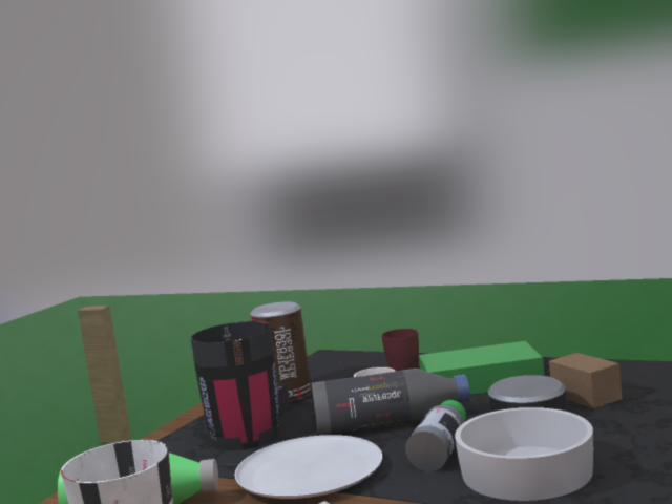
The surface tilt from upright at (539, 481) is 5 degrees.
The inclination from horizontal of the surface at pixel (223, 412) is 87 degrees.
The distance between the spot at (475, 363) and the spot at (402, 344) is 11 centimeters.
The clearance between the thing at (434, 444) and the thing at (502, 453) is 1 centimeter.
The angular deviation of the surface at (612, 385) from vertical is 0 degrees.
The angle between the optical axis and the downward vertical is 81 degrees.
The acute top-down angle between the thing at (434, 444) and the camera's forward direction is 22 degrees.
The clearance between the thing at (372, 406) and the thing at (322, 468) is 1 centimeter.
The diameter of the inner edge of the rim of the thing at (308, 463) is 15 centimeters.
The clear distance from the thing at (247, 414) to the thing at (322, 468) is 3 centimeters.
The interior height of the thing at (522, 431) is 4 centimeters.
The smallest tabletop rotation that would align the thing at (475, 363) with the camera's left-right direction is 3 degrees.
